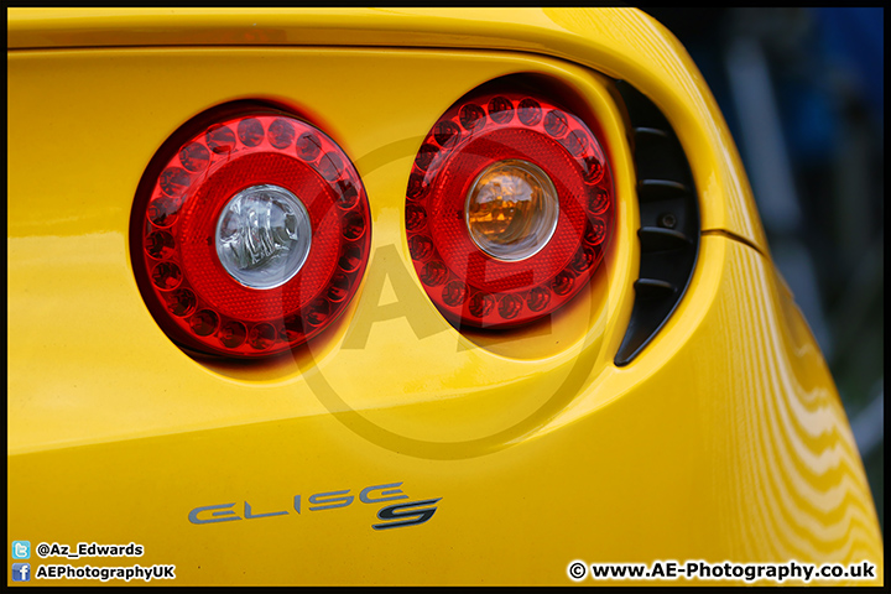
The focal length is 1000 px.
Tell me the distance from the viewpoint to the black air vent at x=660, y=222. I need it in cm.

About 62.3 centimetres

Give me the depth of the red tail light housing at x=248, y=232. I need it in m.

About 0.565 metres

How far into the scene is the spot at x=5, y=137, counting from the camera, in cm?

About 54.8 centimetres

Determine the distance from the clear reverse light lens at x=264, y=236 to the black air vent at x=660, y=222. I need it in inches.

About 9.6 inches

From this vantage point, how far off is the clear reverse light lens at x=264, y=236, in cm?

About 56.7 centimetres

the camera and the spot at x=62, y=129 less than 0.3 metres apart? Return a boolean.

False

